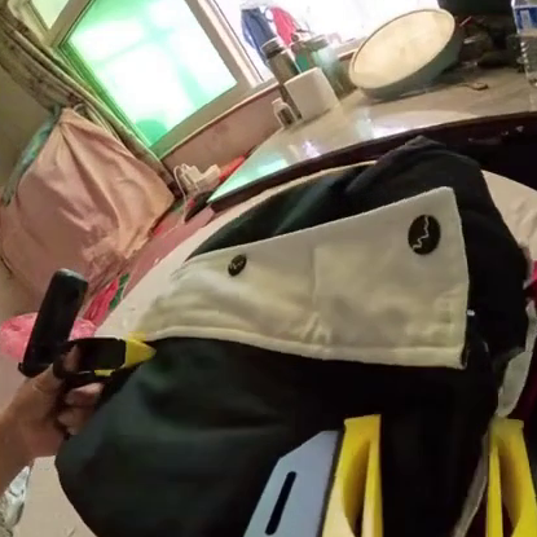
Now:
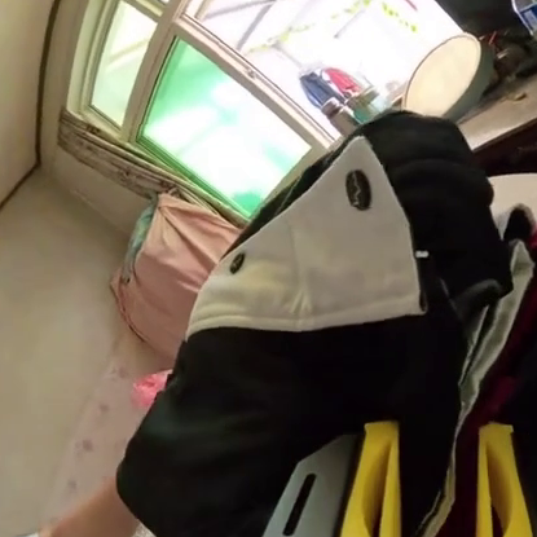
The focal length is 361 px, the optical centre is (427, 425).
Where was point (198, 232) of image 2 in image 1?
[93, 156]
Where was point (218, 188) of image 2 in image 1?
[125, 110]
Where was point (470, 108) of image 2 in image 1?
[424, 83]
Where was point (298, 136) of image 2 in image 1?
[227, 70]
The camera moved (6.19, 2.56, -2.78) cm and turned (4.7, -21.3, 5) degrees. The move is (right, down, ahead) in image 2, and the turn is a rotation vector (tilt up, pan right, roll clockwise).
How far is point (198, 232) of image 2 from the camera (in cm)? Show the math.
Match in image 1: (93, 156)
Lens distortion: too large to triangulate
Estimated depth ≈ 156.6 cm
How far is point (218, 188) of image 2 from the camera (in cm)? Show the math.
Match in image 1: (125, 110)
Lens distortion: too large to triangulate
Estimated depth ≈ 163.6 cm
